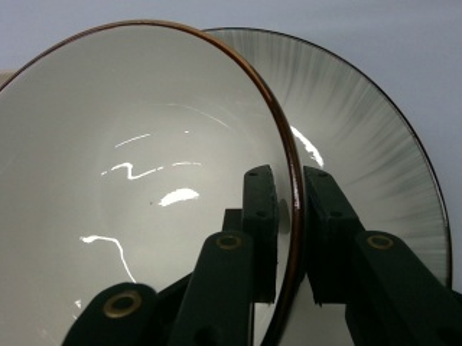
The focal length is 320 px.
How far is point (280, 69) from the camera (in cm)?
13.8
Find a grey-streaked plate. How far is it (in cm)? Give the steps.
Location: (373, 144)
Edge pixels: (246, 29), (448, 235)
Size in the image = √((448 − 246)² + (235 − 29)²) = 289 px
True size ≈ 11.3 cm
Depth = focal length × true size / size in the image = 320 × 11.3 / 289 = 12.5 cm
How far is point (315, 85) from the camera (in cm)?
13.2
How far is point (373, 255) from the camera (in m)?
0.062
